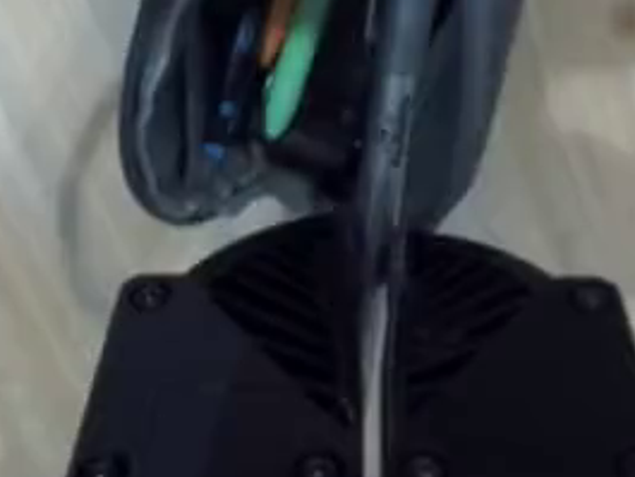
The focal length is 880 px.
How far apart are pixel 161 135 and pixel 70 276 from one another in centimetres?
12.6

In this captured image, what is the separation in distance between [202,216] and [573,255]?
0.443 feet

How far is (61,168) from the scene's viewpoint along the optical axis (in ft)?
1.04

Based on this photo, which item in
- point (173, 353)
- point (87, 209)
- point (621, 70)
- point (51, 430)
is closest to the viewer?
point (173, 353)

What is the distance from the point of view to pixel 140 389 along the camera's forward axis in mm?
130

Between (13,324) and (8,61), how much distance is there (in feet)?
0.33

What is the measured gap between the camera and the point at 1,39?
0.997ft

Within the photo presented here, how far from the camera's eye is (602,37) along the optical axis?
11.26 inches

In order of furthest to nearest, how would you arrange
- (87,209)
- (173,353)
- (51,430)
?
(51,430) → (87,209) → (173,353)

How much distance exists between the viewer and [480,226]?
0.31 m

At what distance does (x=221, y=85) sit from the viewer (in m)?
0.25

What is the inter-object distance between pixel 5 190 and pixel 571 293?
0.763 ft

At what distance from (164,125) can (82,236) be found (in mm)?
116

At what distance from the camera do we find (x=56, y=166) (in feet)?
1.04

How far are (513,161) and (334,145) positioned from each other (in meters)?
0.07

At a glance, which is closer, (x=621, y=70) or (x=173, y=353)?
(x=173, y=353)

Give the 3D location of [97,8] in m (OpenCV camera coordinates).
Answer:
(-0.075, -0.079, 0.298)

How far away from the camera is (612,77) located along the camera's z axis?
0.29 m

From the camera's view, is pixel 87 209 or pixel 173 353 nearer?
pixel 173 353

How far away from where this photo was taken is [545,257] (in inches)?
12.28

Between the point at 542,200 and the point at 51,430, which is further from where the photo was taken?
the point at 51,430

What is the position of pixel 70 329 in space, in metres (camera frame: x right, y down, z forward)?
(-0.092, 0.033, 0.336)

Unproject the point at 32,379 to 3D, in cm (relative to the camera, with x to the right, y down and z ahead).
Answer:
(-10.8, 5.3, 34.5)
